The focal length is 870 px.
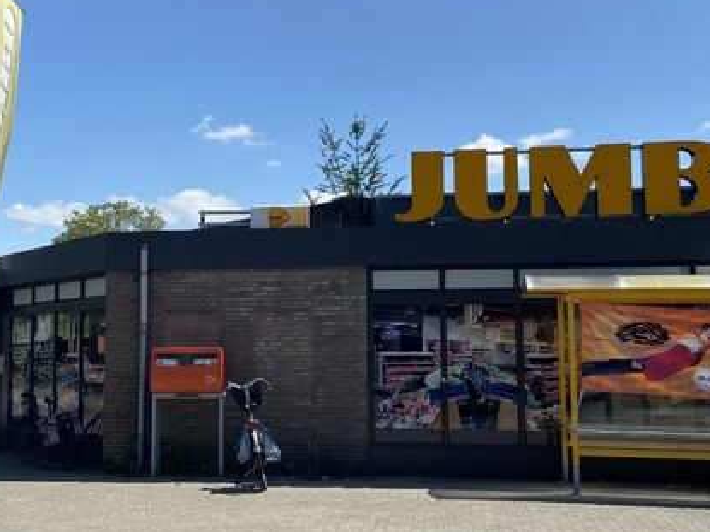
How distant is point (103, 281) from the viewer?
12.4 meters

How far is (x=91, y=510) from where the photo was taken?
355 inches

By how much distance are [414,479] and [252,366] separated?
8.48ft

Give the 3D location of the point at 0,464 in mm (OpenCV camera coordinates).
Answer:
(-5259, 2952, 12587)

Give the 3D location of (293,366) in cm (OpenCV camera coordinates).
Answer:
(-83, 135, 1165)

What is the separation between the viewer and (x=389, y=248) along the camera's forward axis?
11.6 meters

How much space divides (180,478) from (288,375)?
1.94 meters

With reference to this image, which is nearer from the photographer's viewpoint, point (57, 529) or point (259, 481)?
point (57, 529)

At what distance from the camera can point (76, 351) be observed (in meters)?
13.0

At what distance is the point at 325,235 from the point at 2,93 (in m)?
7.24

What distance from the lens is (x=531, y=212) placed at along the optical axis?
12.2 metres

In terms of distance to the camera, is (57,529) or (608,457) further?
(608,457)

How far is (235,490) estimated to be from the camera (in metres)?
10.4

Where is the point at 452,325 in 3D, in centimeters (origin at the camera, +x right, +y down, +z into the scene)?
(127, 79, 1163)

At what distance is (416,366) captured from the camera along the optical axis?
458 inches

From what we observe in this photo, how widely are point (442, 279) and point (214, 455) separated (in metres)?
3.86

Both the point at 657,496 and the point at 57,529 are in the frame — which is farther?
the point at 657,496

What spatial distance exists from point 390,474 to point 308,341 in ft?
6.68

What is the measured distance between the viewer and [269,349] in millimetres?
11706

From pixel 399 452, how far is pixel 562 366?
2410mm

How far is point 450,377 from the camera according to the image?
38.0 feet
